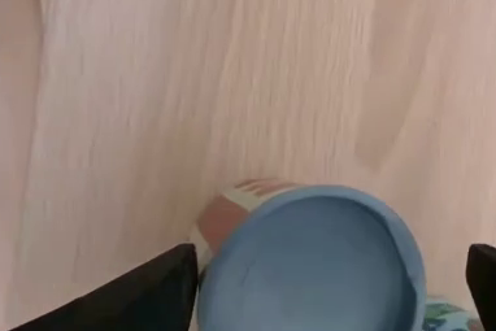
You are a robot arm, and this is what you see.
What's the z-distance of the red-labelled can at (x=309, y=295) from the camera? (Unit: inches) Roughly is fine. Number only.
5

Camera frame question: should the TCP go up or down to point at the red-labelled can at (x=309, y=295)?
down

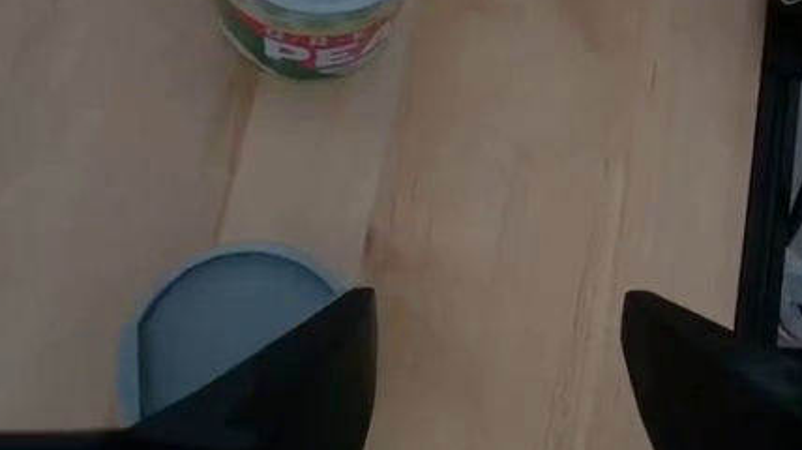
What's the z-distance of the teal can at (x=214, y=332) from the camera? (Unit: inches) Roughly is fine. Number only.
7

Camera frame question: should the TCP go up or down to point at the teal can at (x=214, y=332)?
down

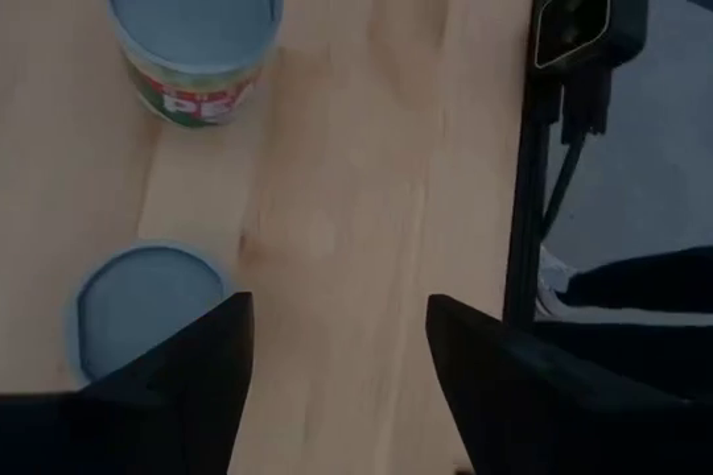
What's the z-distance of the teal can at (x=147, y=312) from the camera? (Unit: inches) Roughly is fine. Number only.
7

